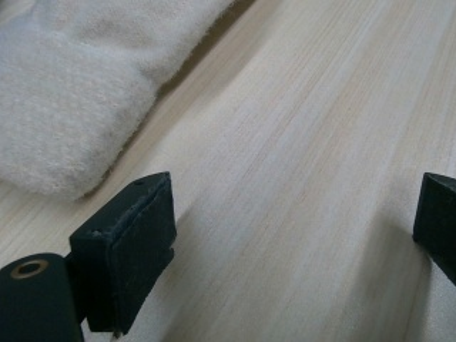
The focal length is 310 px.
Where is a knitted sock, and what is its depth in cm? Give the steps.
Position in the image: (67, 73)
Edges: (13, 20), (142, 114)
Apparent span = sqrt((142 - 13)**2 + (114 - 20)**2) = 160 px
True span ~ 6.1 cm
Depth = focal length * true span / apparent span = 310 * 6.1 / 160 = 11.8 cm
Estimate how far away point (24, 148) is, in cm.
10.1
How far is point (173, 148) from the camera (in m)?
0.118
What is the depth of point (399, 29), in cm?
15.2
